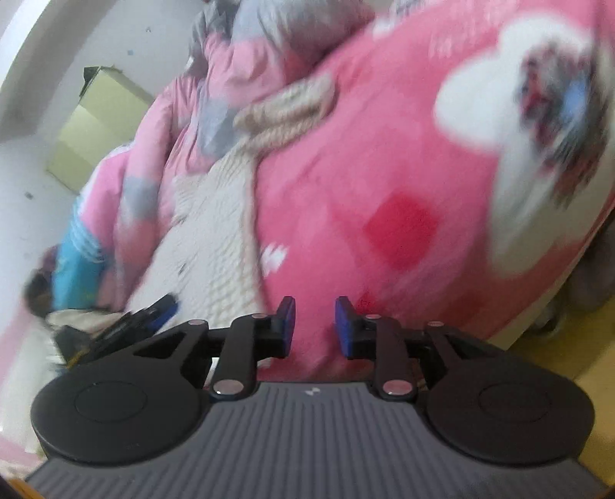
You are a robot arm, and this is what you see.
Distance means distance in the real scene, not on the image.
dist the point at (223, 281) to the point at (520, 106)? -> 11 inches
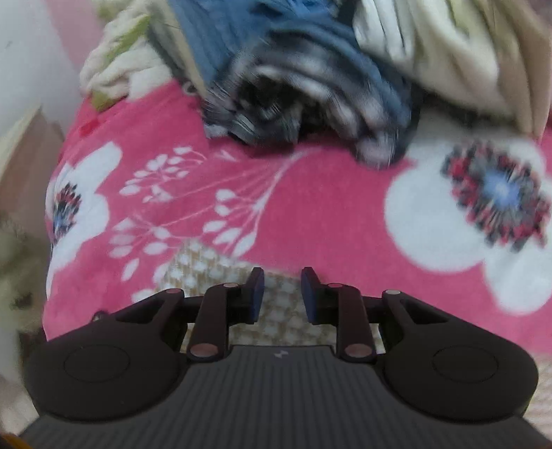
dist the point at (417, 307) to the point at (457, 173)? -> 7 inches
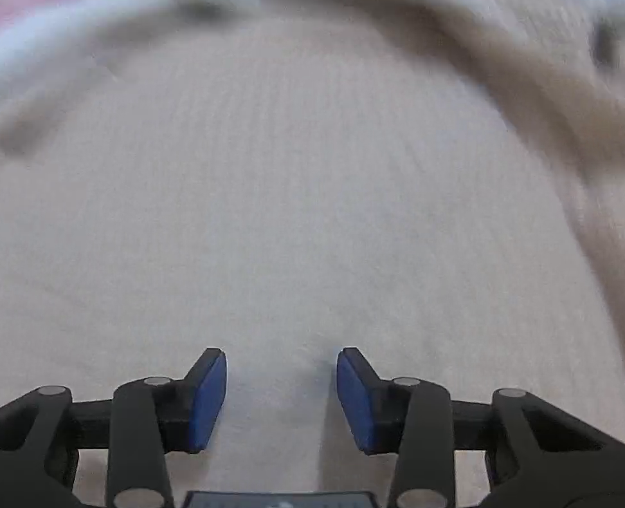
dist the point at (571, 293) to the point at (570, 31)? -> 8 inches
